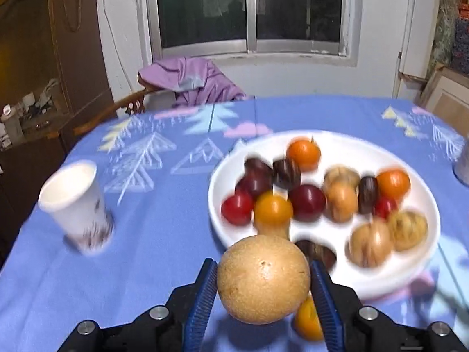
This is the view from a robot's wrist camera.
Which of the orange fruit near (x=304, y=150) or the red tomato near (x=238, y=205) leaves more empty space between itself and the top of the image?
the red tomato
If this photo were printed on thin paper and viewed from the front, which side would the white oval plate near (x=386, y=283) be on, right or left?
right
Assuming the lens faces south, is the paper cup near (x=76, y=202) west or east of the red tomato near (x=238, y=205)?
east
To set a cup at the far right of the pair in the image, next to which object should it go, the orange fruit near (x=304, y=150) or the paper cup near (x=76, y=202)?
the orange fruit
